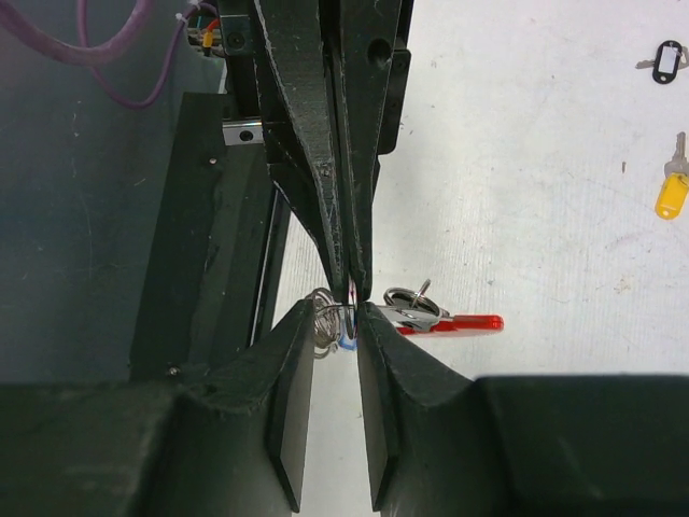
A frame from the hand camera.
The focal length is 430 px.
- How deep is the yellow key located at (x=675, y=187) relative to the fingertips, in the gripper's pointing direction in m? Return JSON.
- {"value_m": 0.25}
- Where does the yellow key located at (x=675, y=187) sit laterally compared with the fingertips in m? Return JSON. Count left as positive.
- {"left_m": -0.34}
